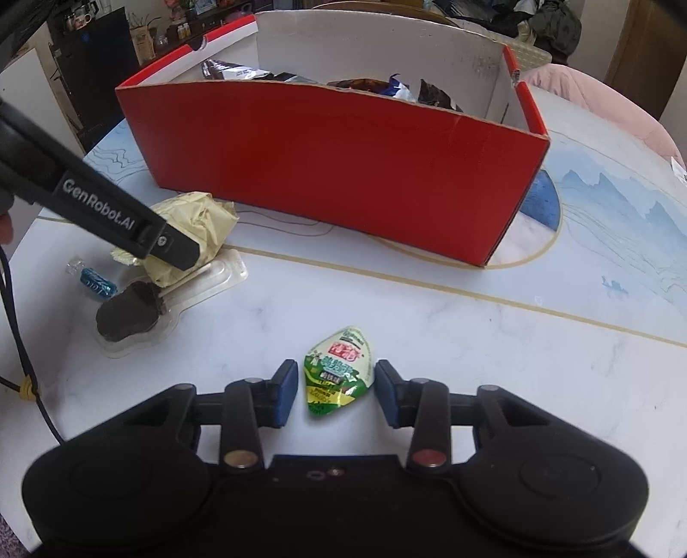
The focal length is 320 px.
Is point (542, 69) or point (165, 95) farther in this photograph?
point (542, 69)

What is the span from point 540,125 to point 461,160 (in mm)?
50

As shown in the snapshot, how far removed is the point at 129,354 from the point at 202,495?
0.168m

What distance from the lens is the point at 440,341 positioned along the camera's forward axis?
17.9cm

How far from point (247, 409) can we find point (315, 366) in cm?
7.9

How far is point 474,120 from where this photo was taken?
115mm

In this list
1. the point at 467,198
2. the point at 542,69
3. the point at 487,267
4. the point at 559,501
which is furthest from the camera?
the point at 542,69

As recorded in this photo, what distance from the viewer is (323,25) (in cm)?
25.2

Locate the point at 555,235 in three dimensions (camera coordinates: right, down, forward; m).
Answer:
(0.185, -0.049, 0.223)

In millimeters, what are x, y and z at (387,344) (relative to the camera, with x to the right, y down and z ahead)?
(28, 29, 178)

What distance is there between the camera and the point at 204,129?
170 millimetres

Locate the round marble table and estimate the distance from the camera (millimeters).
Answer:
(493, 343), 177 millimeters

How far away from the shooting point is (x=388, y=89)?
8.93 inches

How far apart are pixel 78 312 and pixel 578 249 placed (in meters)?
0.408

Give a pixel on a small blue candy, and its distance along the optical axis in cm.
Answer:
[97,283], 18.2 cm

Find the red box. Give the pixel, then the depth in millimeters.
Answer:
(335, 171), 173 millimeters

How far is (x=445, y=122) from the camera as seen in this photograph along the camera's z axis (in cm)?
12.2

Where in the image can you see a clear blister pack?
(132, 313)

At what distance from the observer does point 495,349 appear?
0.576ft

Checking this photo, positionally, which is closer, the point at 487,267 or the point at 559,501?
the point at 559,501

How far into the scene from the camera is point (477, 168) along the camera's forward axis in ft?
0.451
